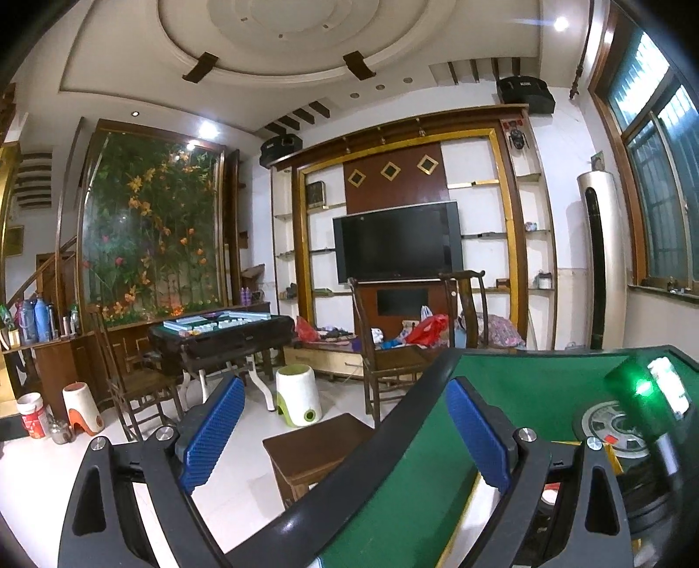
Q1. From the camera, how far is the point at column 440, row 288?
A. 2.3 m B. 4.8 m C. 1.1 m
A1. A

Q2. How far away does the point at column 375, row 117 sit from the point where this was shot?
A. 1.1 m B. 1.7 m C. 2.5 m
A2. C

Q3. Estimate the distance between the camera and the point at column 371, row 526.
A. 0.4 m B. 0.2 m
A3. B

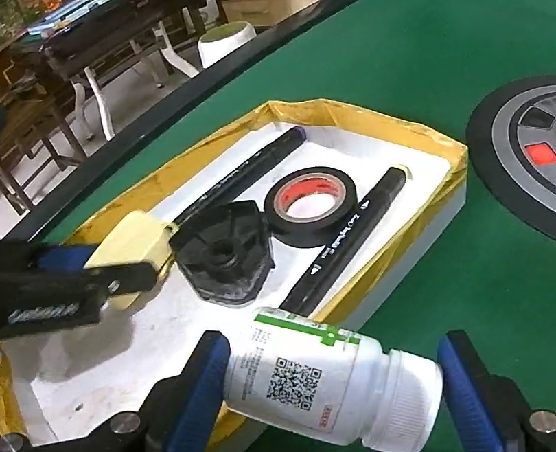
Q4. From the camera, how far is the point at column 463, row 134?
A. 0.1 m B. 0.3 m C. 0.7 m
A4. B

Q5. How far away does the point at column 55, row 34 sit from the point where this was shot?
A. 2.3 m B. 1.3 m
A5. B

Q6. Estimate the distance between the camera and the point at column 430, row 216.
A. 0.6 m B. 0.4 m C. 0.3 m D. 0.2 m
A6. D

